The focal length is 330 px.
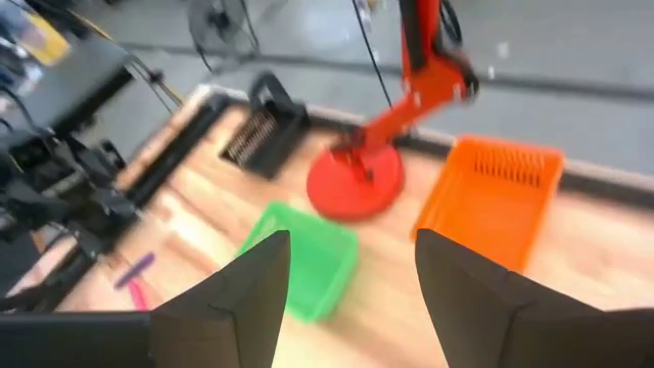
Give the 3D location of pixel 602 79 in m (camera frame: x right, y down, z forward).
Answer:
(1.193, -0.460, 1.403)

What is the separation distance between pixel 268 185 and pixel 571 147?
4.254ft

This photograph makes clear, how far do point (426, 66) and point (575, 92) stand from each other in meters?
1.596

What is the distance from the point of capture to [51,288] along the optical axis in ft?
2.011

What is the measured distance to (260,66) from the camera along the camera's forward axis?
269.4 cm

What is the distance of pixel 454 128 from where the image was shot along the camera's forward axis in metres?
1.555

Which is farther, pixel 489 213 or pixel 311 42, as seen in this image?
pixel 311 42

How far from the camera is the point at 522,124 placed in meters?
1.431

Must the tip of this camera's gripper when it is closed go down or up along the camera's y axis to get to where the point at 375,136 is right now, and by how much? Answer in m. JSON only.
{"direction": "up", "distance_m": 0.073}

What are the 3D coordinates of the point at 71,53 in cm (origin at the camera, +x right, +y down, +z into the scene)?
(-85.1, -44.7, 110.0)

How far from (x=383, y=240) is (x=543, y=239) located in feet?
0.591

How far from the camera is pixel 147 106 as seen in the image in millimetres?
2782

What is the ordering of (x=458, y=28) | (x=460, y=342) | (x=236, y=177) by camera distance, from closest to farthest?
(x=460, y=342) < (x=236, y=177) < (x=458, y=28)

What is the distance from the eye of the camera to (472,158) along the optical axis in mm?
420

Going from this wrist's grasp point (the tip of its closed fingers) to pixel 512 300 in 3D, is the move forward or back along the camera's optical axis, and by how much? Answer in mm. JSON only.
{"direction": "back", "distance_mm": 47}

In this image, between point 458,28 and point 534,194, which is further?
point 458,28

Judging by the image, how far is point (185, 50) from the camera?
354.3 centimetres

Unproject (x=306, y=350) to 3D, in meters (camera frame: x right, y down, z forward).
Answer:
(-0.022, 0.197, 0.397)

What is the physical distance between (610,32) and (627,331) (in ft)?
6.878

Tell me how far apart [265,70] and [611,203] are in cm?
259.7

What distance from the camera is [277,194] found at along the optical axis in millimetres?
563

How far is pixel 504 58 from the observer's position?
5.524ft

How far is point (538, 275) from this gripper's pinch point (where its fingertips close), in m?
0.327

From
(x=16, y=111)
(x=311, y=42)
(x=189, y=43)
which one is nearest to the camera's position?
(x=16, y=111)

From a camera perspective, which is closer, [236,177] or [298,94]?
[236,177]

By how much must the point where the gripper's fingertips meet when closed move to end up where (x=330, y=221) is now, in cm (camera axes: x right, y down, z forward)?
(-0.1, 3.2, 37.7)

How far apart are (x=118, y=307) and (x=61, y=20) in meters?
1.080
